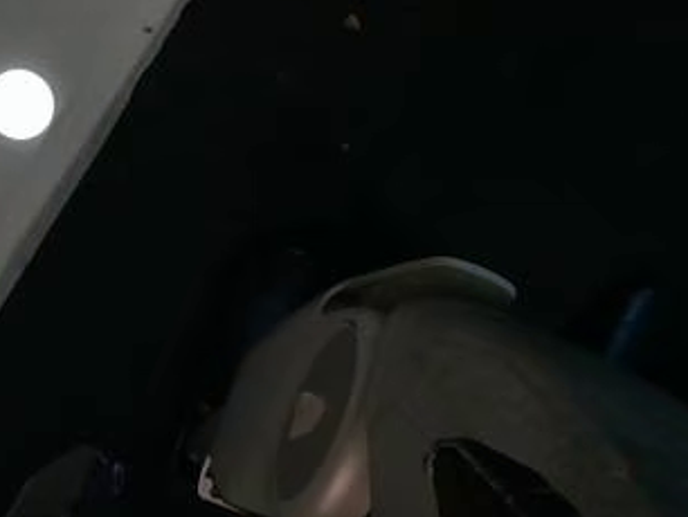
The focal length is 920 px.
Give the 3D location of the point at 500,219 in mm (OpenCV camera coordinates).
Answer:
(103, -26, 653)

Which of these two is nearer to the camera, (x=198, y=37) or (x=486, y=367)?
(x=486, y=367)

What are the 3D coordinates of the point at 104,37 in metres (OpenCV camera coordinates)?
(-0.152, -0.140, 0.581)

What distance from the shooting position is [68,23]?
0.574 metres

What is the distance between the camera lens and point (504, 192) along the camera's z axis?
652 millimetres

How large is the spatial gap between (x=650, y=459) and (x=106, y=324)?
49.5 cm

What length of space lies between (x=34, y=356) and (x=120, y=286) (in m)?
0.076

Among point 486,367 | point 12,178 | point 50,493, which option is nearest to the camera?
point 50,493

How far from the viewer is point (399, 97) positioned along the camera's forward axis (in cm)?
62.6

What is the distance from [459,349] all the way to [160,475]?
45.8cm

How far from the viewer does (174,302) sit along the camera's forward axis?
60.5cm

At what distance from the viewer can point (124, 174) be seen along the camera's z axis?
1.947ft

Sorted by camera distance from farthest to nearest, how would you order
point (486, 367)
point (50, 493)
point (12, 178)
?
point (12, 178) → point (486, 367) → point (50, 493)

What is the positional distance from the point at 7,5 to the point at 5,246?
0.151 metres

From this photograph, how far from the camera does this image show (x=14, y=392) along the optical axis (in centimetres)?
60.0

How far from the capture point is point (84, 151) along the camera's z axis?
0.588 m

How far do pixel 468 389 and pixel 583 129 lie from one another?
19.31 inches

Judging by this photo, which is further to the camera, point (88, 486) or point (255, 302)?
point (255, 302)

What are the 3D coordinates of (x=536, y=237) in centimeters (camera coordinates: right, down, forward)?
(12.9, -1.4, 66.4)

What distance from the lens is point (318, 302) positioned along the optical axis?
35.2cm

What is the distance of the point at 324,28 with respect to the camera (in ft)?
1.991

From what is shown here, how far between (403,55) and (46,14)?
229 mm

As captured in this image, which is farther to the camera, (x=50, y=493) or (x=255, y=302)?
(x=255, y=302)
